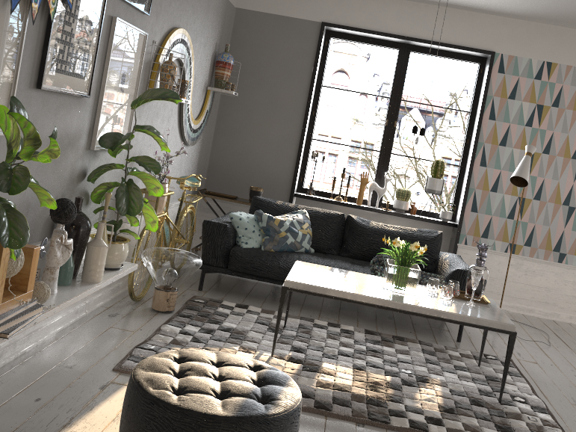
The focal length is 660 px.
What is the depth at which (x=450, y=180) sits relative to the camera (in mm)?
37134

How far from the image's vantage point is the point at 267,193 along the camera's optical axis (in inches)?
279

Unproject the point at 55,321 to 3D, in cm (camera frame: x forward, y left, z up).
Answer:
(400, 136, -61)

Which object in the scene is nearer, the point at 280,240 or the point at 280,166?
the point at 280,240

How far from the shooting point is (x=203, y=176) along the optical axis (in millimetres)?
7068

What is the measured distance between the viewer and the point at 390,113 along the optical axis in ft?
23.1

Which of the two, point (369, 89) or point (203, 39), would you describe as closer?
point (203, 39)

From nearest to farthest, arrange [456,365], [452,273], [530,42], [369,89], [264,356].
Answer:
[264,356]
[456,365]
[452,273]
[530,42]
[369,89]

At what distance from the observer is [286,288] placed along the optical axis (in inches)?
163

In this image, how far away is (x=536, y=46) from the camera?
662cm

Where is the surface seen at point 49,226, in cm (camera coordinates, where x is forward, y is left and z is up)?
(367, 129, -5)

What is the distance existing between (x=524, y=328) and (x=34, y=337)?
4421 millimetres

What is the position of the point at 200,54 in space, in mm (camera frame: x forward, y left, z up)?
(5959, 795, 1464)

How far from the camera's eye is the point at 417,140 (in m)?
4.23

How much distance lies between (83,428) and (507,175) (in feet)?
16.9

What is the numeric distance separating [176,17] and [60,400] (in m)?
3.05

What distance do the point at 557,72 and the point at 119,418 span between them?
5.54 metres

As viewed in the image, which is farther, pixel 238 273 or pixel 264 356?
pixel 238 273

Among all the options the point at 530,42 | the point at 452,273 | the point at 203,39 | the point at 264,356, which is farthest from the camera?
the point at 530,42

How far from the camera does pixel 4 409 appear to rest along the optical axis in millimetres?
3001

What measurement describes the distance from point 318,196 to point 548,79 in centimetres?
269

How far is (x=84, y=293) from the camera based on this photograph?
3.55 meters

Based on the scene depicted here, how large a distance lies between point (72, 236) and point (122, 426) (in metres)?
1.31
